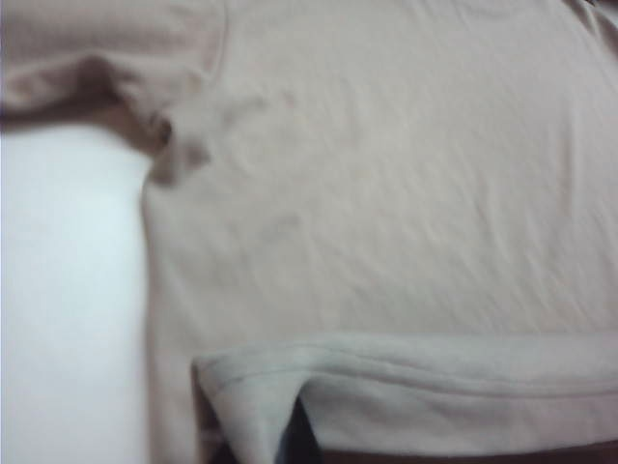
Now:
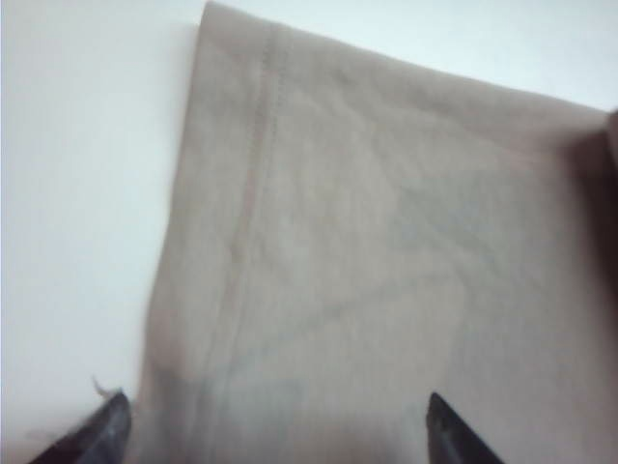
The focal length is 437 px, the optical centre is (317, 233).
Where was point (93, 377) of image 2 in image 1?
out of view
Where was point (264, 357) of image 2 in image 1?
out of view
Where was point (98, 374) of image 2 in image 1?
out of view
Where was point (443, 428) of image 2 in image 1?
on the gripper
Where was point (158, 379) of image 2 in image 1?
out of view
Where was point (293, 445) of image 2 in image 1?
out of view
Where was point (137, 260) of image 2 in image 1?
out of view
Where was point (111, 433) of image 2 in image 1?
on the gripper
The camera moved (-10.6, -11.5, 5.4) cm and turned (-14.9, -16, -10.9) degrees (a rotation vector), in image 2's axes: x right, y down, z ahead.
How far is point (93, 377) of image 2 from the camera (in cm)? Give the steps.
Match in image 1: out of view, so can't triangulate
Estimated depth ≈ 11.8 cm
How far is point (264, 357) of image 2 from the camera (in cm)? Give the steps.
Match in image 1: out of view, so can't triangulate
Estimated depth ≈ 12.8 cm
